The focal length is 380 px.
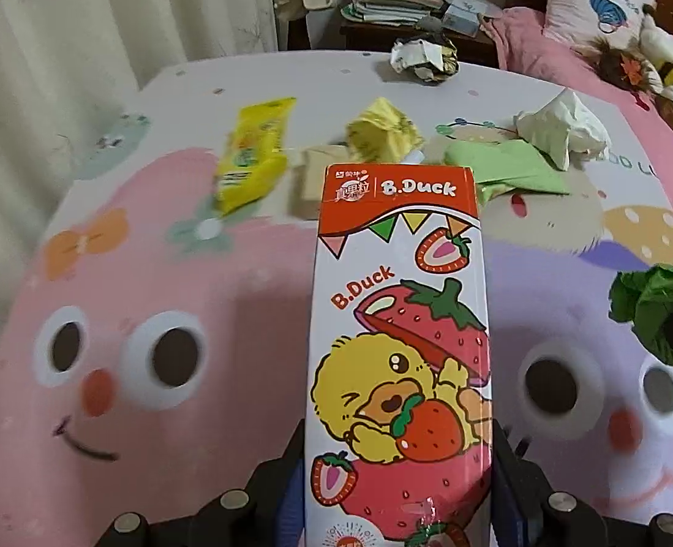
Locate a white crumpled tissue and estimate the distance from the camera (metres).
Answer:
(563, 124), 0.272 metres

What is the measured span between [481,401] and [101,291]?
0.286 m

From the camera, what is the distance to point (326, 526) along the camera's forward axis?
80mm

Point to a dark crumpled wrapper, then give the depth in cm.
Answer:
(425, 61), 34.8 cm

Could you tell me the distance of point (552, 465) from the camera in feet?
0.570

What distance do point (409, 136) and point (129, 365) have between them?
10.16 inches

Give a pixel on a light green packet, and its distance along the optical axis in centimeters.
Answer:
[498, 167], 25.8 centimeters

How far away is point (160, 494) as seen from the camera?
0.597ft

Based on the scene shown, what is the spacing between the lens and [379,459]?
0.282 feet

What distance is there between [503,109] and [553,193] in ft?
0.428

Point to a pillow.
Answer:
(596, 0)

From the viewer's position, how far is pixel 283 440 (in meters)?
0.196

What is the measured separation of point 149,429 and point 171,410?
0.066ft

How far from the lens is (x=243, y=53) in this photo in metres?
0.735

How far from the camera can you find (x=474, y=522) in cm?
7.6

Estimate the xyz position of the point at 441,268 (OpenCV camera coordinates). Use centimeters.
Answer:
(3.0, -0.2, 10.6)

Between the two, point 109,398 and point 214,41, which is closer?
point 109,398

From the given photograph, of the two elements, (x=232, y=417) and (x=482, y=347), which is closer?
(x=482, y=347)

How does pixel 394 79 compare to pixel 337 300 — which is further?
pixel 394 79

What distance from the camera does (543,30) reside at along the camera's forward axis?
2.634 ft

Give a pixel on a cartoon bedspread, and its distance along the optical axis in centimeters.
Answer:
(149, 300), 25.3 centimeters

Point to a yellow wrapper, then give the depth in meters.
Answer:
(253, 152), 0.293 meters

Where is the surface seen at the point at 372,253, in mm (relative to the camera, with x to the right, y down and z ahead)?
(10, -6, 110)
